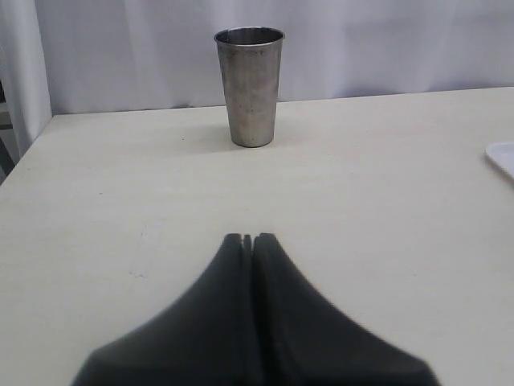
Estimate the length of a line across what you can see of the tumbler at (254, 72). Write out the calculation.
Physical span ~ 15.8 cm
Opposite edges: (247, 27), (267, 144)
Apparent span = sqrt((267 - 247)**2 + (144 - 27)**2) = 119 px
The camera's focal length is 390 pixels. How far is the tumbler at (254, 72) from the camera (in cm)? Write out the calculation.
Distance from the camera = focal length * physical span / apparent span = 390 * 15.8 / 119 = 51.8 cm
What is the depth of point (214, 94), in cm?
66.6
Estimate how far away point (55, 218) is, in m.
0.429
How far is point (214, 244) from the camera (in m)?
0.386
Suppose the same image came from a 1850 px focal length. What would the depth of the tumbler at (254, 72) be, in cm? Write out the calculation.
Distance from the camera = focal length * physical span / apparent span = 1850 * 15.8 / 119 = 245.6 cm
